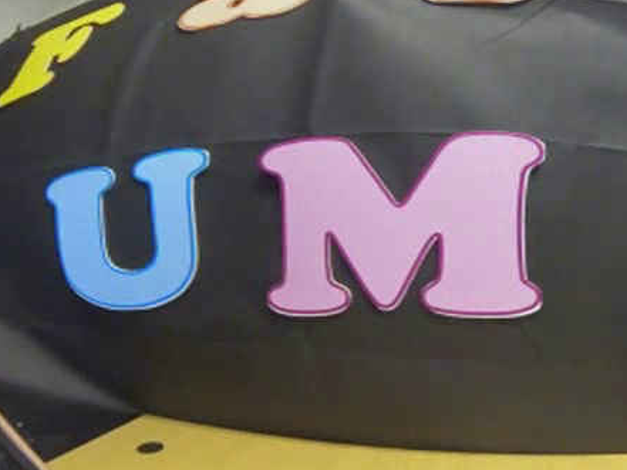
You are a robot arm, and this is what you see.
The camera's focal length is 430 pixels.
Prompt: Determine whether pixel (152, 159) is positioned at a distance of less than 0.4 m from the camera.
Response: Nope

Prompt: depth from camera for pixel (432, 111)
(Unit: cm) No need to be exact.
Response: 54 cm

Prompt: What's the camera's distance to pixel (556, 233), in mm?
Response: 487 mm

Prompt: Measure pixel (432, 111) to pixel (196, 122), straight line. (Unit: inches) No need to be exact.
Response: 15 in

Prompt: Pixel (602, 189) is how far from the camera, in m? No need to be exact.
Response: 0.46 m

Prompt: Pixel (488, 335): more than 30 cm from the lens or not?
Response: Yep

